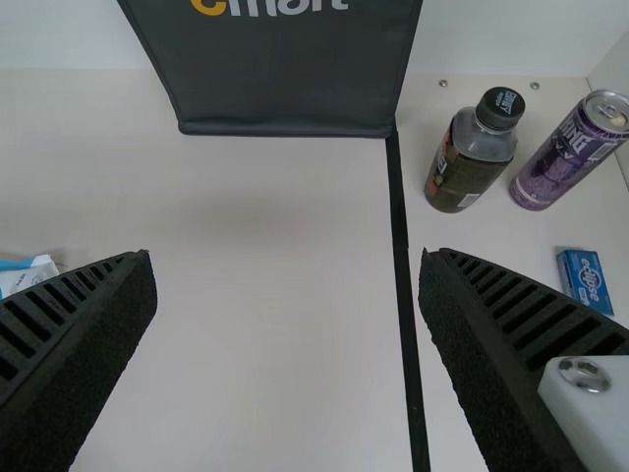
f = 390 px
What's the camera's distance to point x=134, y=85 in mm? I'd say 576 mm.
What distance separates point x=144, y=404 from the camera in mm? Its depth is about 396 mm.
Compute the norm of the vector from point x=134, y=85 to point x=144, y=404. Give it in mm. About 450 mm.
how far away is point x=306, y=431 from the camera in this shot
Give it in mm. Roughly 388 mm.
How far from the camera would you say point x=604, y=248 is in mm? The depth is 476 mm.
